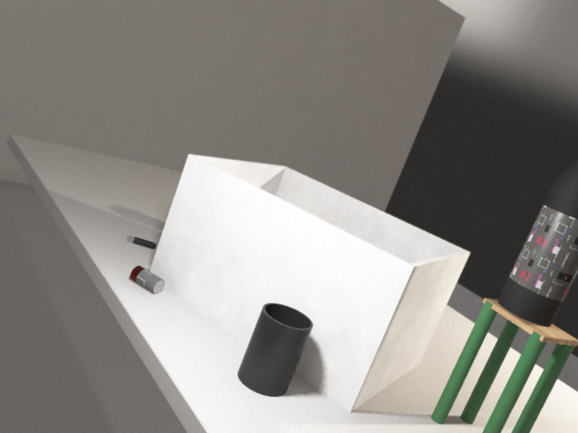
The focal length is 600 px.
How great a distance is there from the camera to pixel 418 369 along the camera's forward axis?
41.27 inches

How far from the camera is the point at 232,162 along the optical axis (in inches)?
41.12

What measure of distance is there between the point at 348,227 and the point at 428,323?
24.1 centimetres

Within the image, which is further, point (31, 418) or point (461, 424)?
point (31, 418)

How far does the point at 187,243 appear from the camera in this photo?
3.131 feet

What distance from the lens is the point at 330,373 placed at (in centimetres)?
83.1

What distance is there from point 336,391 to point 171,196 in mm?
865

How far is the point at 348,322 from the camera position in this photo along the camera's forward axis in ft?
2.679

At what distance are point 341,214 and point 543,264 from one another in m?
0.420

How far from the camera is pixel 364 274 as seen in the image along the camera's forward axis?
80.4cm

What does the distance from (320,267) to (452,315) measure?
0.723 meters

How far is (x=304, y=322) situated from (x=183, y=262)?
0.249m

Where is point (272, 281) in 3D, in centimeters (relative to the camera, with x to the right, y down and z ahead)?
(-2.4, 9.5, 87.6)

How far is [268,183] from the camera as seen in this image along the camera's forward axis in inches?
46.15

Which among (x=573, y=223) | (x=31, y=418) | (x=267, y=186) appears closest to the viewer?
(x=573, y=223)

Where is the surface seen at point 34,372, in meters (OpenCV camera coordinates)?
(-0.933, 0.572, 2.216)

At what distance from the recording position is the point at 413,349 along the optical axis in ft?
3.217

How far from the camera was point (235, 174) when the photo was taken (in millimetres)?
1066

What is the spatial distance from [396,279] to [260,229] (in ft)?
0.716

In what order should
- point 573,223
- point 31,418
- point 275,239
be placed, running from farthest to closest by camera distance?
point 31,418, point 275,239, point 573,223

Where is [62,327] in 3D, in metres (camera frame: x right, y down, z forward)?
(-0.965, 0.476, 2.576)

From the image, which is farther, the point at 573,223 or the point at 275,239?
the point at 275,239

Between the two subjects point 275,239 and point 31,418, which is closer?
point 275,239
